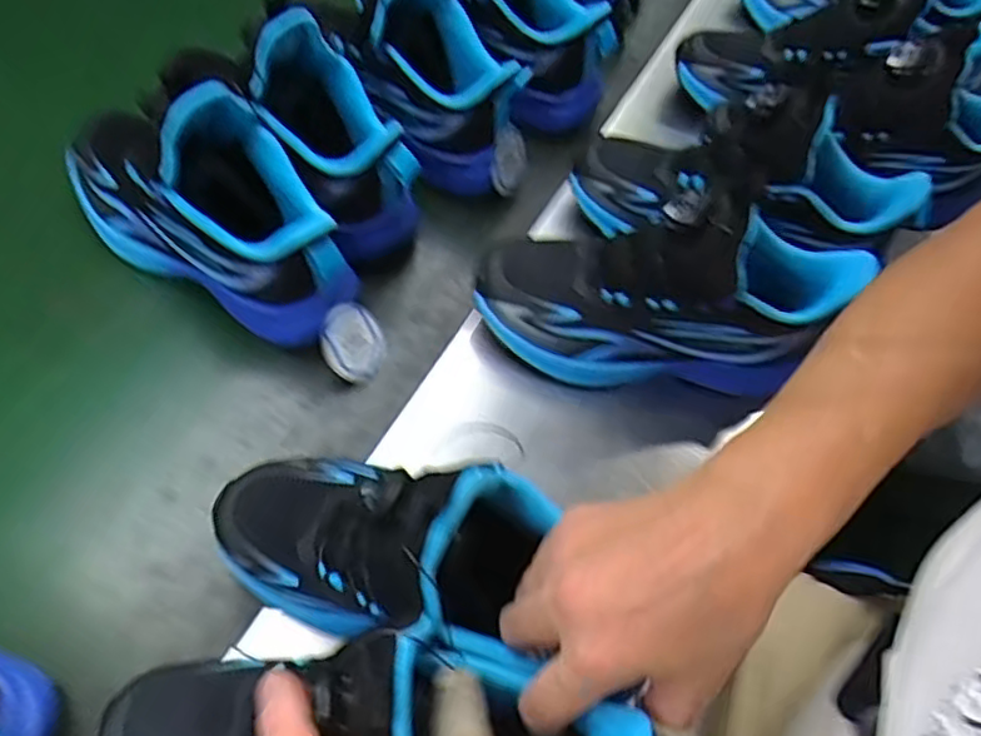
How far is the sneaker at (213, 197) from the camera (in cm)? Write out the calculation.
Opposite edges: (119, 113), (306, 345)
Physical size across the view ≈ 19.2 cm
Apparent size = sqrt((306 - 119)^2 + (345 - 113)^2) = 298 px
Focal length ≈ 740 px
Depth = focal length * physical size / apparent size = 740 * 19.2 / 298 = 47.7 cm
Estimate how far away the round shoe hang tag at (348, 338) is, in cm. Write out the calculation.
Opposite edges: (353, 302), (353, 385)
Physical size across the view ≈ 5.5 cm
Apparent size = 385 - 302 = 83 px
Depth = focal length * physical size / apparent size = 740 * 5.5 / 83 = 49.0 cm
